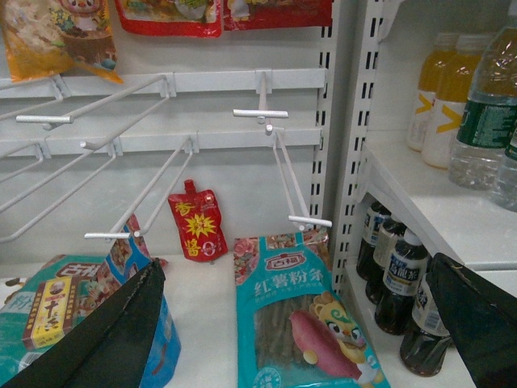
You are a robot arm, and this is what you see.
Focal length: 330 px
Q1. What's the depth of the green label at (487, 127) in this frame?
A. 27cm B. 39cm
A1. B. 39cm

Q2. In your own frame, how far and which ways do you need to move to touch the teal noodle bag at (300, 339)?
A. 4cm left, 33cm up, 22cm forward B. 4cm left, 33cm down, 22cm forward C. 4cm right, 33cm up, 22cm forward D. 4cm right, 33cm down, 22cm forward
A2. D. 4cm right, 33cm down, 22cm forward

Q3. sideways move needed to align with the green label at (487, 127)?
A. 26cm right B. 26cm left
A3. A. 26cm right

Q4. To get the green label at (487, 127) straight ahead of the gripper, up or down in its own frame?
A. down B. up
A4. A. down

